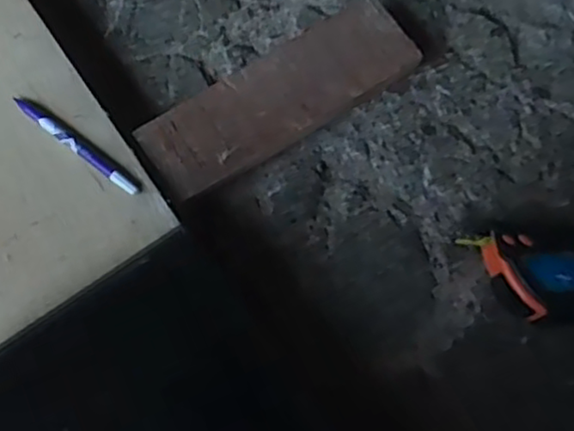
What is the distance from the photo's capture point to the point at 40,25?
0.55 m

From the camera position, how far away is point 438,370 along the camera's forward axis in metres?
0.57

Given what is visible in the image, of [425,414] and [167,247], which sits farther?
[425,414]

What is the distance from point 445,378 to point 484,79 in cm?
25.7

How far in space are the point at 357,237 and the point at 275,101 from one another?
0.424 feet

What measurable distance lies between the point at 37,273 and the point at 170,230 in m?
0.11

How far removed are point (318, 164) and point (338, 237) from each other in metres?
0.06

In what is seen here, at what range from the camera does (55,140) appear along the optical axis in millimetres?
524

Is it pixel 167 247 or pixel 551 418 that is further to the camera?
pixel 551 418

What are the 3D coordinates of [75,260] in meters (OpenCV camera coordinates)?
(-0.162, 0.034, 0.511)

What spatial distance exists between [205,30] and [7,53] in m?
0.18

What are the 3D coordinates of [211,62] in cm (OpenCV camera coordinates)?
(-6.9, -13.9, 61.3)

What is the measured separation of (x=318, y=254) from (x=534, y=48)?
273mm

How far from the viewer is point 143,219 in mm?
523

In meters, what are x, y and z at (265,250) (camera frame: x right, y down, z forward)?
(-0.021, 0.026, 0.563)

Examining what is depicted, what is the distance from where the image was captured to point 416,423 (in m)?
0.56

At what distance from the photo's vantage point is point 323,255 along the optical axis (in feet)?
1.89

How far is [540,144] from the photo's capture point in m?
0.63

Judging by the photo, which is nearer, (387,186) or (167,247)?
(167,247)

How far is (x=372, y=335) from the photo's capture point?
56.6cm

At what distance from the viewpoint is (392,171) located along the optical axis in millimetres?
609
